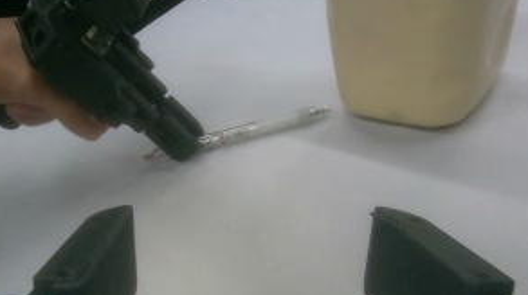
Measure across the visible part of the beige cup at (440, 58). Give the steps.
Physical span ≈ 9.8 cm
Edges: (334, 58), (503, 58)
Apparent span = 503 - 334 = 169 px
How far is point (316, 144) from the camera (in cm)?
26.9
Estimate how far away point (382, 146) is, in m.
0.246
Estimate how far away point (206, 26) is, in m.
0.498
